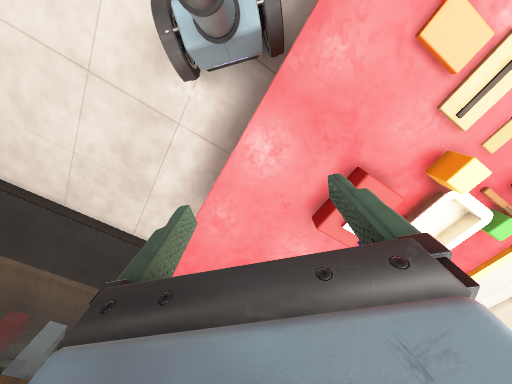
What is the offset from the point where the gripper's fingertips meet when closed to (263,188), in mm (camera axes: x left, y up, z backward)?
(-22, 18, -449)

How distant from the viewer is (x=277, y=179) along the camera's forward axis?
1.926 feet

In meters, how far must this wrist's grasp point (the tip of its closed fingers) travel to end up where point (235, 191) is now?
0.460

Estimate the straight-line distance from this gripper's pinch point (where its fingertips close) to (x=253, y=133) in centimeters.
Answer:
41.1

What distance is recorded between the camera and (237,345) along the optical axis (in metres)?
0.043

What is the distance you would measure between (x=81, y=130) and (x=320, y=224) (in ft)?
5.623

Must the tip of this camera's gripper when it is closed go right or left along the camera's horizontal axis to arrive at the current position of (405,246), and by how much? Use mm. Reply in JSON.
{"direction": "right", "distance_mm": 43}

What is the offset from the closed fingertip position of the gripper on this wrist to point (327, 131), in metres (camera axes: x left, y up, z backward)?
(-0.196, 0.175, -0.369)

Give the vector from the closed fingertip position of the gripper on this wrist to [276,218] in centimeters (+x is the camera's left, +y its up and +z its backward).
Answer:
(-6.9, -8.4, -49.9)

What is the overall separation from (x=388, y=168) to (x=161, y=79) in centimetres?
134.4

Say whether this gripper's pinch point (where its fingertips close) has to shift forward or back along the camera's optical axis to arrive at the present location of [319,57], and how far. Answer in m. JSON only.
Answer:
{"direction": "forward", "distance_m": 0.294}

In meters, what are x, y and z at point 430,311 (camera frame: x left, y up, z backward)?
(-0.037, -0.026, -0.040)

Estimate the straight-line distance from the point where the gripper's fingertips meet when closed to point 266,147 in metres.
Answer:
0.414

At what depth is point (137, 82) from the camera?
3.954 ft

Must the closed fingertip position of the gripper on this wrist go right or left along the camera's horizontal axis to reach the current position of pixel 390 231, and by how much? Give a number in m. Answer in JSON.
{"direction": "right", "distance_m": 0.055}

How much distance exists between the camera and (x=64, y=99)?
1253 mm

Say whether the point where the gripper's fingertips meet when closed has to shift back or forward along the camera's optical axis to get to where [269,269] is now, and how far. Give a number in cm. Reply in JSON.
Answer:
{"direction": "back", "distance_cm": 9.1}

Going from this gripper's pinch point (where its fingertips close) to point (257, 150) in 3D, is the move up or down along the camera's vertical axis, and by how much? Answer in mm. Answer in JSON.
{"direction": "up", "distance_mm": 128}

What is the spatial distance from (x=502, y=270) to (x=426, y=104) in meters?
2.709

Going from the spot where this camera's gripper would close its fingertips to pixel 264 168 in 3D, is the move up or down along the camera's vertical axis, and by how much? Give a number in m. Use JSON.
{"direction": "up", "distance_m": 0.078}
